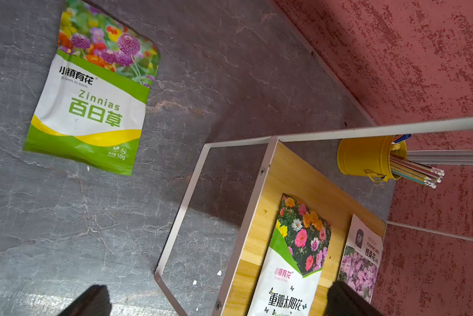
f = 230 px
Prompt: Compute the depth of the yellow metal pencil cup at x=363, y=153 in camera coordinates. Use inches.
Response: Around 20.7 inches

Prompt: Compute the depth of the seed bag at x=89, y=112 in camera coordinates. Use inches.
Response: Around 11.1 inches

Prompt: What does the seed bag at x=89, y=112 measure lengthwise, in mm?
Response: Around 172 millimetres

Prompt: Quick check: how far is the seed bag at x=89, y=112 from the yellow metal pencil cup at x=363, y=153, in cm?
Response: Around 55.2 centimetres

